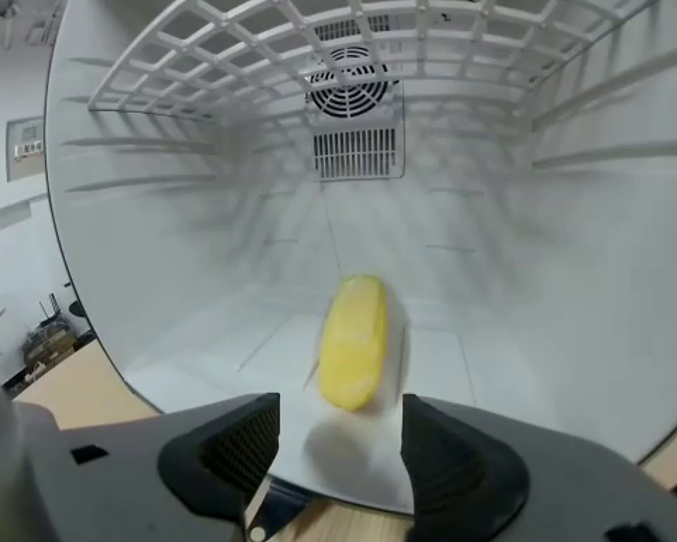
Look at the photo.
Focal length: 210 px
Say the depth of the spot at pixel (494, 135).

6.4 inches

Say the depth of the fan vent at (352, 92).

7.0 inches

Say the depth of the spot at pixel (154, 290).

6.8 inches

